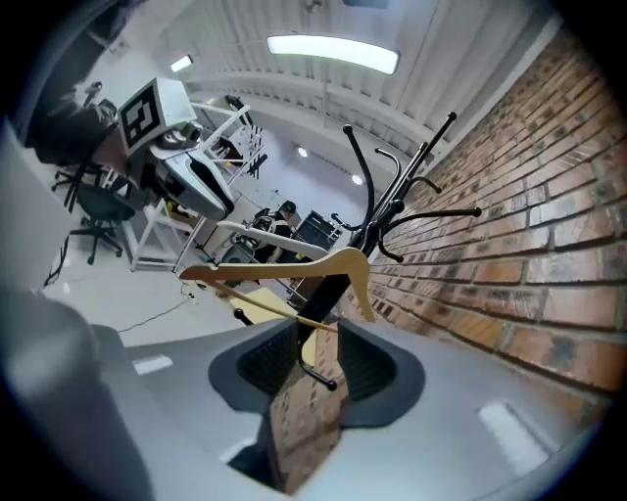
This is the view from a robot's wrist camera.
distance from camera to pixel (239, 132): 1.19 m.
relative depth pixel (292, 152) wrt pixel (205, 290): 3.54 m.
closest between pixel (332, 235) and pixel (442, 197): Pixel (442, 197).
nearer of pixel (292, 149) and pixel (433, 262): Pixel (433, 262).
